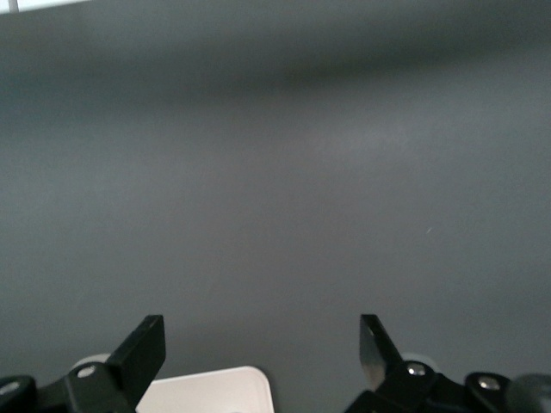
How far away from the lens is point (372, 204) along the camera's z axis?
518mm

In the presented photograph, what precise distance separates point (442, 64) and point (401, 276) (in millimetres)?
341

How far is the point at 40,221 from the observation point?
1.736 ft

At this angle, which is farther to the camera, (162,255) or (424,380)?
(162,255)

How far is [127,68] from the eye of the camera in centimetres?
53.2

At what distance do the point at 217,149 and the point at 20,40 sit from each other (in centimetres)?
37.2

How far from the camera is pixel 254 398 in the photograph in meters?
0.512

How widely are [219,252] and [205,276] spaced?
4.4 cm

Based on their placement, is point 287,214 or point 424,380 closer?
point 424,380

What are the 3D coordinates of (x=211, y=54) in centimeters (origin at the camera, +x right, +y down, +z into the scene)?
(-10.9, -24.5, 52.9)

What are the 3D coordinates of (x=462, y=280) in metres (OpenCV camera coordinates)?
(0.285, 0.114, 0.511)

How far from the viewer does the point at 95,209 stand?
528 mm

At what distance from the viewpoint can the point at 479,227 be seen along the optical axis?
1.683 feet

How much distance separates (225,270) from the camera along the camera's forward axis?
0.521m

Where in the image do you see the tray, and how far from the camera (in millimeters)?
(216, 388), 515 millimeters

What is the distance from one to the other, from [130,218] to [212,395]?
307 mm

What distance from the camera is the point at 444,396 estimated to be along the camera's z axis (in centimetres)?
9.0
